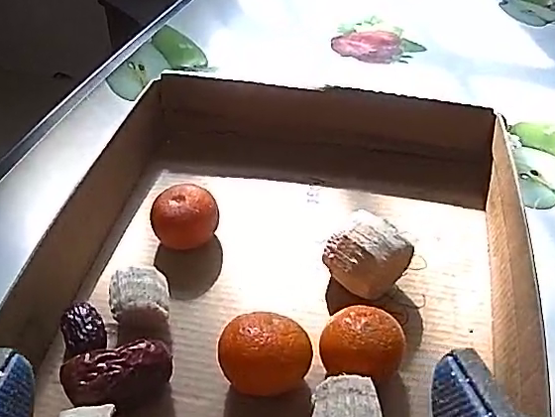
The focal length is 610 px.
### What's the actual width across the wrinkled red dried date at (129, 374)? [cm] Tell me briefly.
The width across the wrinkled red dried date at (129, 374) works out to 2.3 cm.

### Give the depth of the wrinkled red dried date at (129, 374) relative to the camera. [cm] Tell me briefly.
From the lens, the wrinkled red dried date at (129, 374) is about 21.9 cm away.

